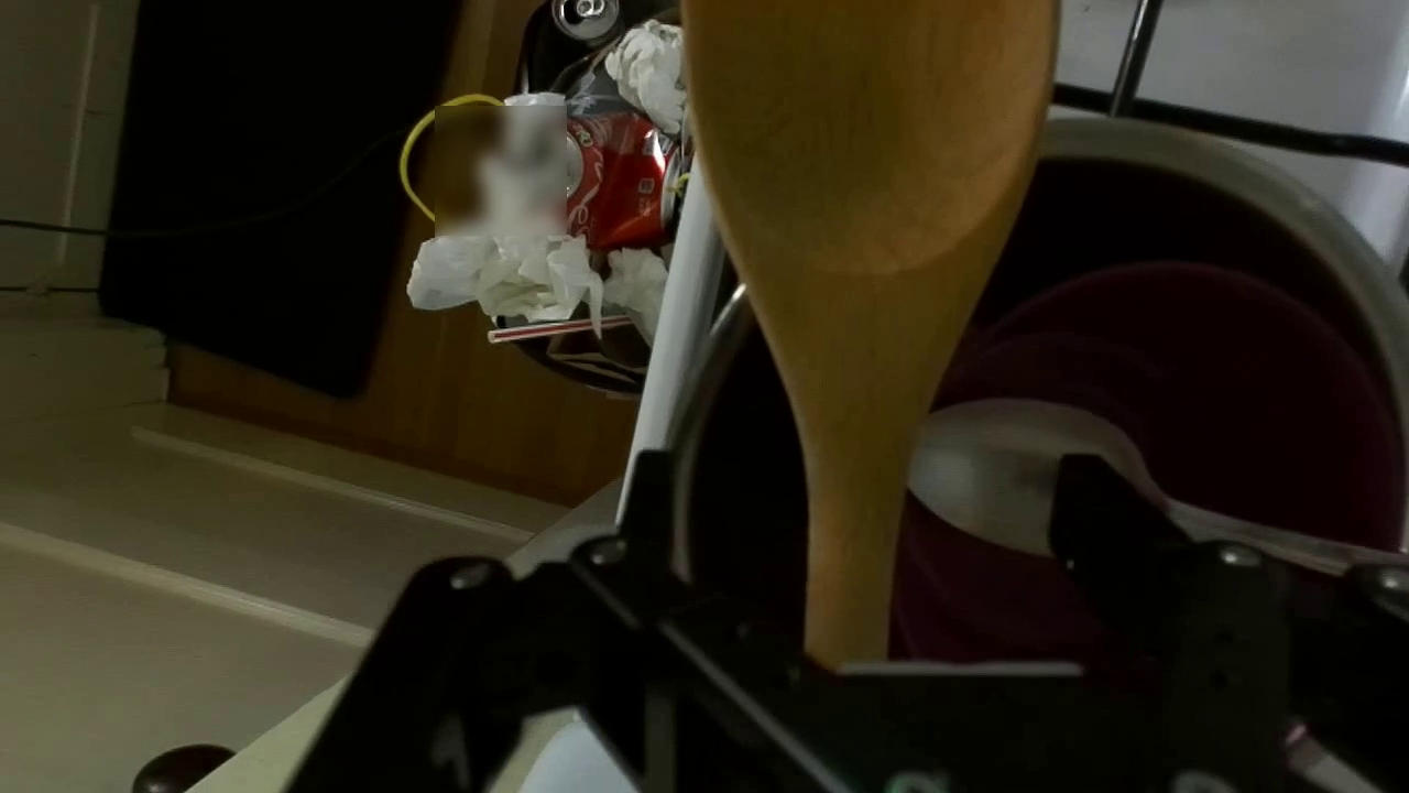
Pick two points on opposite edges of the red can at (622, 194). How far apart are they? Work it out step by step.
Real size ≈ 9.4 cm
Edges: (622, 247), (624, 113)
Size in the image = √((624 − 622)² + (247 − 113)²) = 134 px
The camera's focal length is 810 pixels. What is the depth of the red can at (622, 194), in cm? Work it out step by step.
Distance from the camera = focal length × real size / size in the image = 810 × 9.4 / 134 = 56.8 cm
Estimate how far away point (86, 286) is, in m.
1.323
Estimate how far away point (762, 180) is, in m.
0.141
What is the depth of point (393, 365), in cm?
131.1
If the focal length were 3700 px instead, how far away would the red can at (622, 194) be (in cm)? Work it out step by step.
Distance from the camera = focal length × real size / size in the image = 3700 × 9.4 / 134 = 259.6 cm
